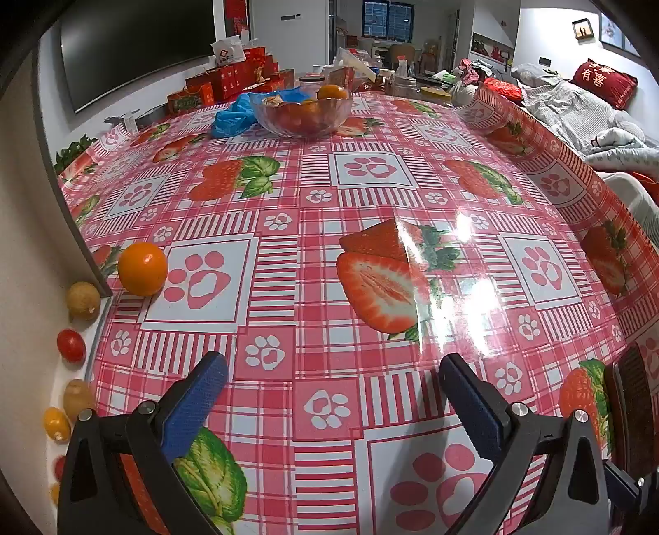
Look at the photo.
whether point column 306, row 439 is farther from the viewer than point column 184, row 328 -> No
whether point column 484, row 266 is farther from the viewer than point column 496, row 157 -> No
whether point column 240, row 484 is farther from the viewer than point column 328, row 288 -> No
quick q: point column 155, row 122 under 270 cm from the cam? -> Yes
